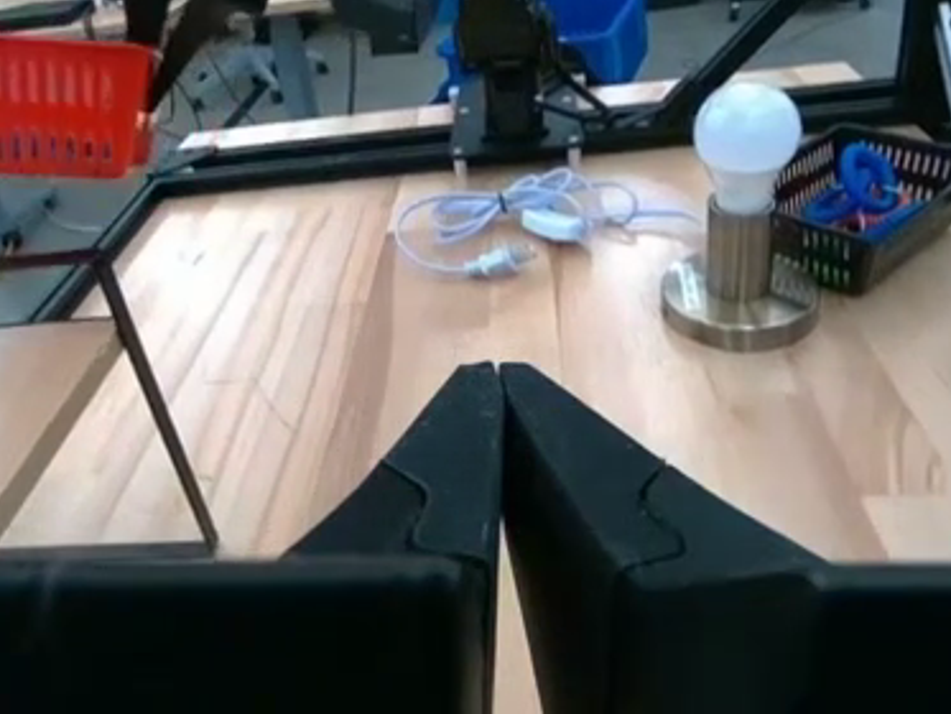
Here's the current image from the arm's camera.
**Question:** Suppose the left side of the image were blacked out. Would the white bulb @ column 750, row 126 be hidden?
**Answer:** no

**Question:** If the gripper is at the image centre, which way, left or right, must it move in the image to get away from the white bulb @ column 750, row 126?
**Answer:** left

